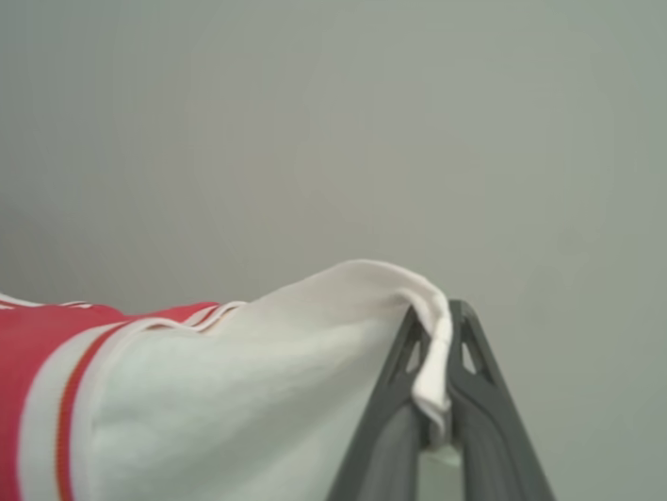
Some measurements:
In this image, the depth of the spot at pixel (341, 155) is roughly 33.1 cm.
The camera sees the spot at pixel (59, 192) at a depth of 36.4 cm.
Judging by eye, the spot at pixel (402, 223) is 31.2 cm from the camera.
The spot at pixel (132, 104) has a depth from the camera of 34.1 cm.
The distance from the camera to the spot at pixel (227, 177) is 33.4 cm.
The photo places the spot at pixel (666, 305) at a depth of 28.8 cm.
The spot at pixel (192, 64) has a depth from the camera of 33.4 cm.
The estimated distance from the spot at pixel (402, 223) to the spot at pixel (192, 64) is 17.4 cm.
